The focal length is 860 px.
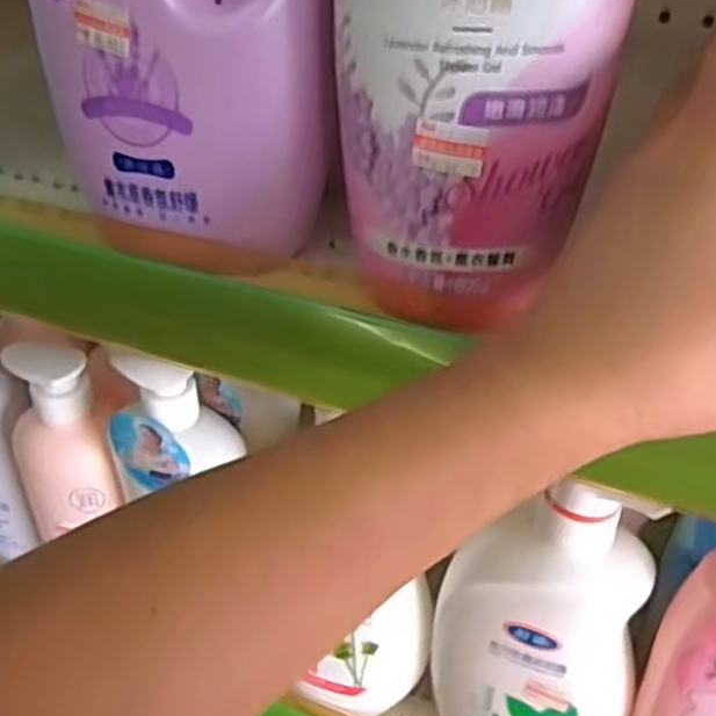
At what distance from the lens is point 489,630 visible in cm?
43.3

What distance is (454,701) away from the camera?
18.97 inches

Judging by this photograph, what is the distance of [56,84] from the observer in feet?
1.10

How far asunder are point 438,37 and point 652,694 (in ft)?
1.11

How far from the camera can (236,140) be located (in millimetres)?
322

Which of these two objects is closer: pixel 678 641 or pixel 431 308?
pixel 431 308

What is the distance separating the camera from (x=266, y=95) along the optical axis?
12.42 inches

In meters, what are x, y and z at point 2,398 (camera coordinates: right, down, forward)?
(-0.230, 0.026, 0.538)

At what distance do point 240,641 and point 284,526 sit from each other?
0.102 feet

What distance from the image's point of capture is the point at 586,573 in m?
0.40

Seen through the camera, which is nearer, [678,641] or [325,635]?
[325,635]

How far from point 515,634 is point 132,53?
31.1 cm

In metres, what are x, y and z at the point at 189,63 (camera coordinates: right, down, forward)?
(-0.059, -0.100, 0.305)

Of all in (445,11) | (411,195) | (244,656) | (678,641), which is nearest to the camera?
(244,656)

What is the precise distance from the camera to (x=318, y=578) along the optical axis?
0.682ft

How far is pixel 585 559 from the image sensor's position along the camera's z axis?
39.6cm

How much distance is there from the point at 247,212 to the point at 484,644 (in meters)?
0.25

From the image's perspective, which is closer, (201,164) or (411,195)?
(411,195)

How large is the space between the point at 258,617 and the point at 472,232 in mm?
153

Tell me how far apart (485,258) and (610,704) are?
272 millimetres

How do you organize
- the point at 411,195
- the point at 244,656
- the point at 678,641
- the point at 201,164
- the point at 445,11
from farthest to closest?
the point at 678,641
the point at 201,164
the point at 411,195
the point at 445,11
the point at 244,656

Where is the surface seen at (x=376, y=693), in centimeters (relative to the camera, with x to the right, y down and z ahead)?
(1.1, 20.6, 51.0)

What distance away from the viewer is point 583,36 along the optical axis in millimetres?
268
